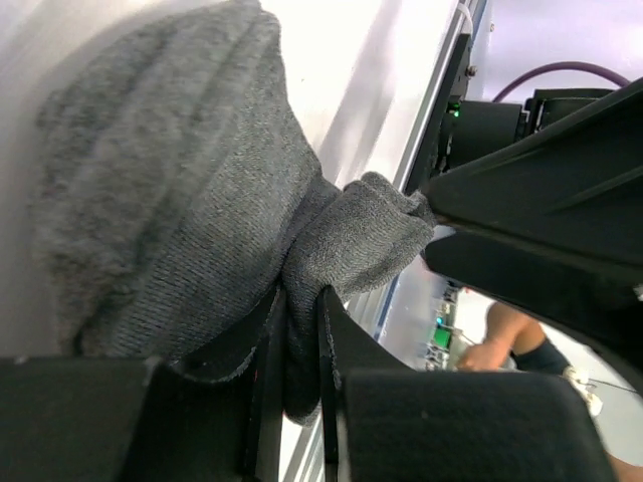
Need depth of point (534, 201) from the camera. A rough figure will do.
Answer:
Approx. 5 inches
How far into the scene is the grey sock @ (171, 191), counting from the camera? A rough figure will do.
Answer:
Approx. 3 inches
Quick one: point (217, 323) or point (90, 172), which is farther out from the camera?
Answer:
Point (217, 323)
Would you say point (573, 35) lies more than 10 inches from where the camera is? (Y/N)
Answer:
Y
